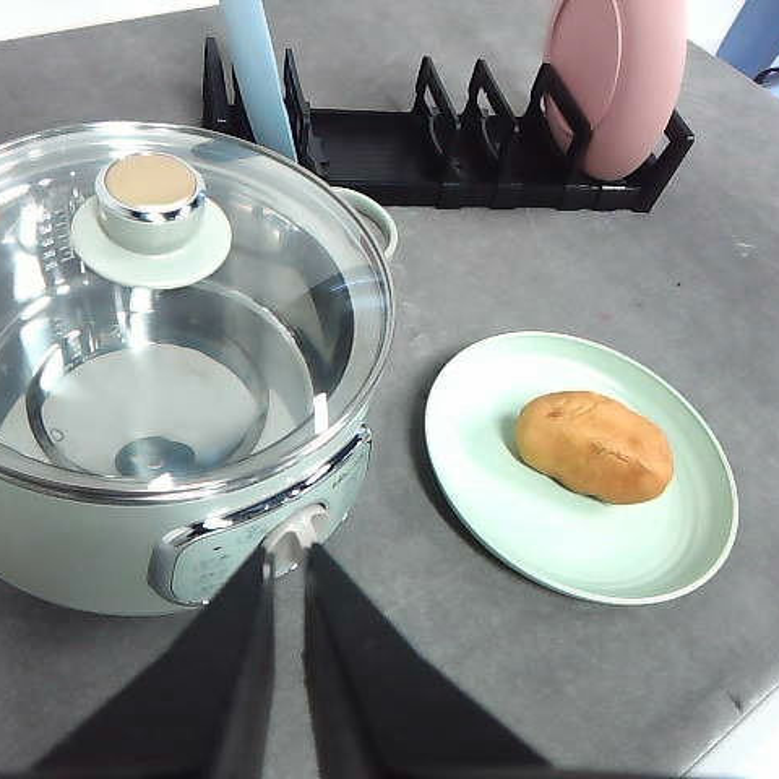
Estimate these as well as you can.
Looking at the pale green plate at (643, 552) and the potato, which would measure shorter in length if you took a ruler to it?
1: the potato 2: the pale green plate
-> 1
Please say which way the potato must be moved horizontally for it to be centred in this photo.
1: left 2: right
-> 1
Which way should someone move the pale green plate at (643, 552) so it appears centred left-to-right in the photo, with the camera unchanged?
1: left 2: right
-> 1
